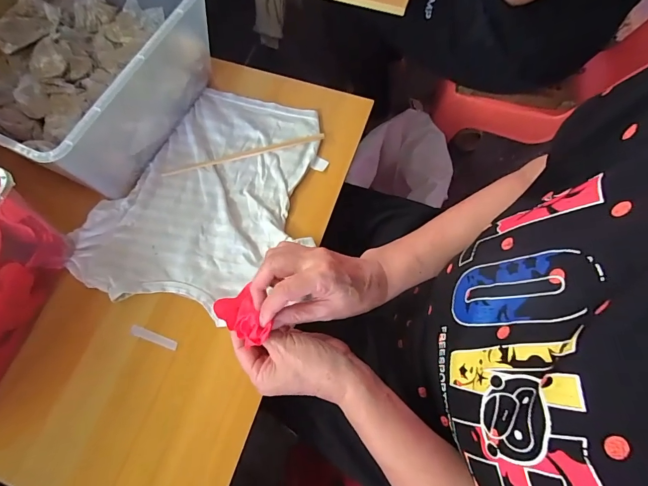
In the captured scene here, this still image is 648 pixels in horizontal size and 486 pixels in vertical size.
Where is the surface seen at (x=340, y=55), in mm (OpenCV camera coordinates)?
(36, -435, 849)

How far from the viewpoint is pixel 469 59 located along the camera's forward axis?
0.664 meters

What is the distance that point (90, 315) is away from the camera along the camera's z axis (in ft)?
1.360

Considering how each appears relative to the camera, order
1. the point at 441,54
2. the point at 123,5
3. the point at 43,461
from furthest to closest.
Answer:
the point at 441,54
the point at 123,5
the point at 43,461

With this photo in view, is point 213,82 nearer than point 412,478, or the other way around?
point 412,478

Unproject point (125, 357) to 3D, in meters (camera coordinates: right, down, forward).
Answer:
(-0.228, 0.131, 0.401)

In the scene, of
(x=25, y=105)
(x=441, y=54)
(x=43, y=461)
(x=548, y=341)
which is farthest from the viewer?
(x=441, y=54)

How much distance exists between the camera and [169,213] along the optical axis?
464 mm

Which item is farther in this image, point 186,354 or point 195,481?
point 186,354

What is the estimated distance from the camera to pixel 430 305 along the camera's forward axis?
366 mm

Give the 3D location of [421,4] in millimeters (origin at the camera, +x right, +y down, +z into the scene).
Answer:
(174, -429, 670)

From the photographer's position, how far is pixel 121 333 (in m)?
0.409

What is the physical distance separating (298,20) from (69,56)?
0.468 meters

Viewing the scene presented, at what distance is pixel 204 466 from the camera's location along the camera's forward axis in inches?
14.40

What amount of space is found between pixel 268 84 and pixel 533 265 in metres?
0.451

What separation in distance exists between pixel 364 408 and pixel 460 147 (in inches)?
36.88

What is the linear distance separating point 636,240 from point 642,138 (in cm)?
7.1

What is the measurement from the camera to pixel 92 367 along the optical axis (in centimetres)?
39.8

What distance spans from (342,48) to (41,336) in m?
0.789

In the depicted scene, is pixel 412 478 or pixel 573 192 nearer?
pixel 573 192

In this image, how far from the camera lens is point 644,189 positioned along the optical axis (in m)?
0.210

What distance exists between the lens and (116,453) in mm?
365

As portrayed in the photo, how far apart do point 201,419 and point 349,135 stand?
1.323 ft
